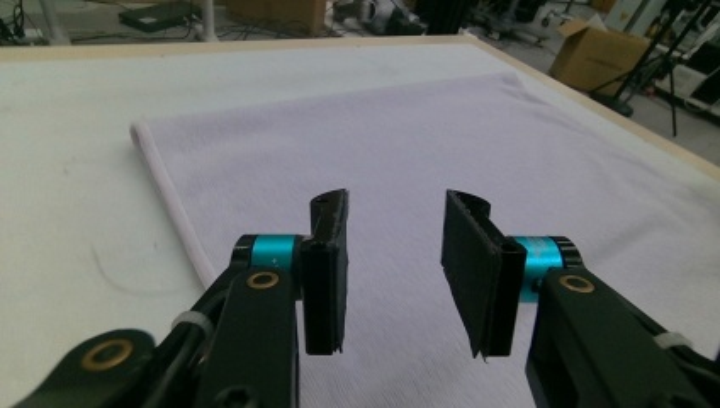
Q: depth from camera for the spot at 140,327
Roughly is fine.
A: 139mm
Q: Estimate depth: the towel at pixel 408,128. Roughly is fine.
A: 295mm
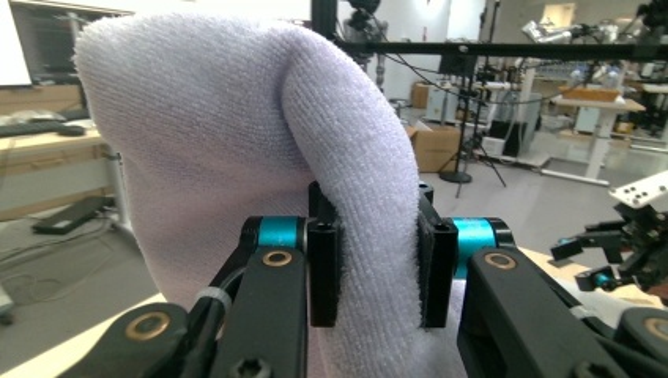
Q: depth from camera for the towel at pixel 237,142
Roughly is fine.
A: 88mm
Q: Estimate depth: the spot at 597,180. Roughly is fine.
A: 2882mm
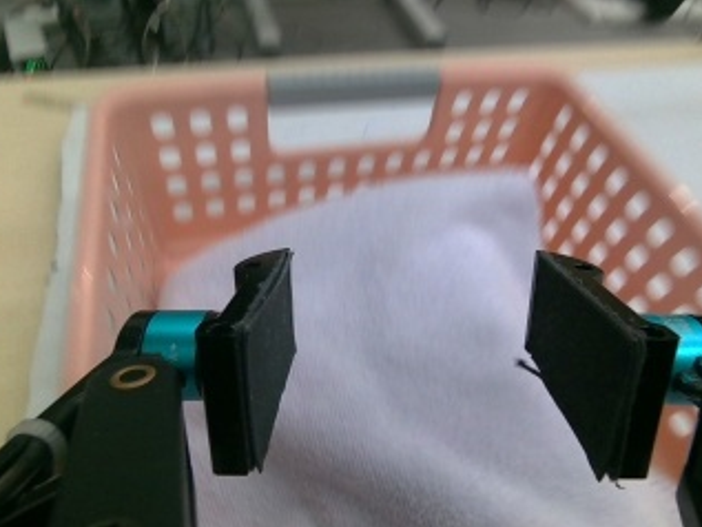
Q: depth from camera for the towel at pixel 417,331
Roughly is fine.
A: 210mm
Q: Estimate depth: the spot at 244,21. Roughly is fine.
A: 1694mm
